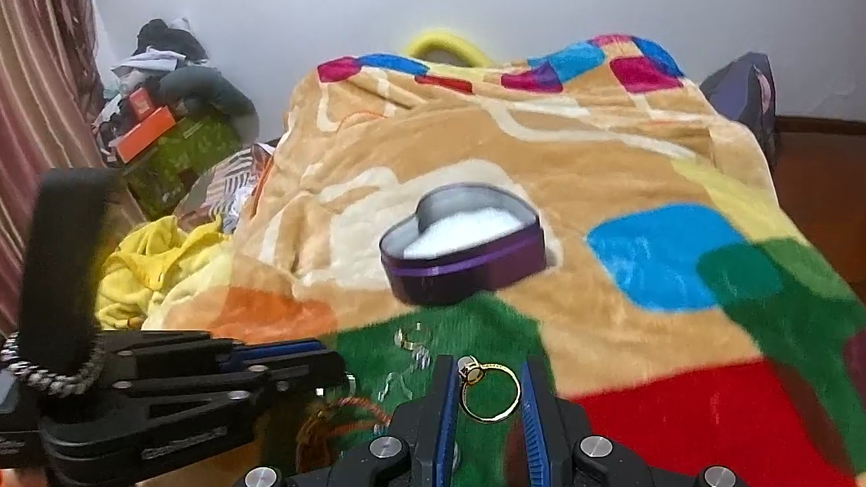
Is the purple heart-shaped jewelry box at (x=438, y=281) small enough across to fit a 2 inches opening? Write 1 for yes and 0 for no. Answer: 0
